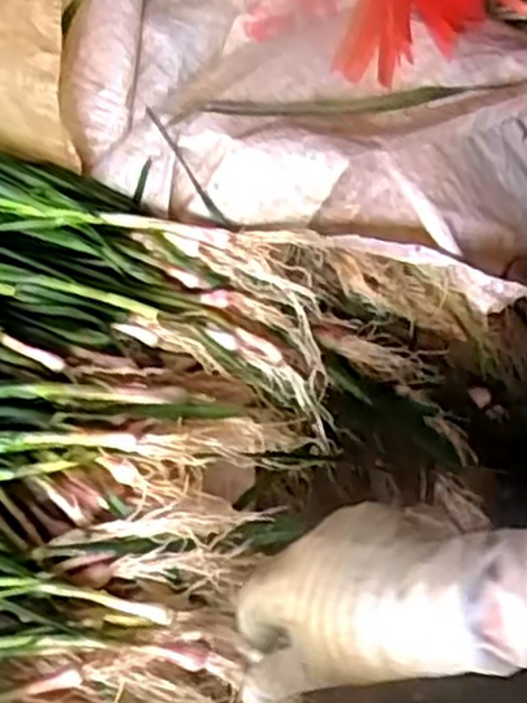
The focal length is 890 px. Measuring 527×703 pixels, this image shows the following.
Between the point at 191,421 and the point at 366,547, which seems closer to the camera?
the point at 366,547

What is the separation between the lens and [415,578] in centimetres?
38.8

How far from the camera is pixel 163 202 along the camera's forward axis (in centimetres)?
57.4

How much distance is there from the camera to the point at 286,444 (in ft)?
1.81

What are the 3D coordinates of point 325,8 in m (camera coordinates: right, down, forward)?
(0.041, -0.220, 0.580)

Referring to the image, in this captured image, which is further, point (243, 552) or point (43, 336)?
point (43, 336)

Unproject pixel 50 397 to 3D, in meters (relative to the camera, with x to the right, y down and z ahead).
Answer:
(-0.117, 0.026, 0.512)

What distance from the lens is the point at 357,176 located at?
59.1 centimetres

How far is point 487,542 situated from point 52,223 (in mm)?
334

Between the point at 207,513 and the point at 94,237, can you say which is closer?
the point at 207,513

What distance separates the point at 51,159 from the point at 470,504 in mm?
366

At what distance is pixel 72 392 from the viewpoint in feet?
1.68

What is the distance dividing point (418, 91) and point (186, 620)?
1.140 feet

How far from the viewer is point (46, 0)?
1.836 feet

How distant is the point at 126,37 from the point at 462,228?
249 mm

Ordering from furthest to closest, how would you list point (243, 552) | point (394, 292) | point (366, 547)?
point (394, 292), point (243, 552), point (366, 547)

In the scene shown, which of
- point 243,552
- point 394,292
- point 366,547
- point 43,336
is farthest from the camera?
point 394,292

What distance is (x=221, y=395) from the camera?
53.6 centimetres

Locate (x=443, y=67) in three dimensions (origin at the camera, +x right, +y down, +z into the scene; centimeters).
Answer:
(11.6, -18.2, 56.7)

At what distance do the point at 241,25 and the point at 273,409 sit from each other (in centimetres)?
24.2

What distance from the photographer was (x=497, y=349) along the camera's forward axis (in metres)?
0.67

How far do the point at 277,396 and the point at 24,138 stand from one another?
242 millimetres

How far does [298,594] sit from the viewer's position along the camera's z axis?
1.357ft
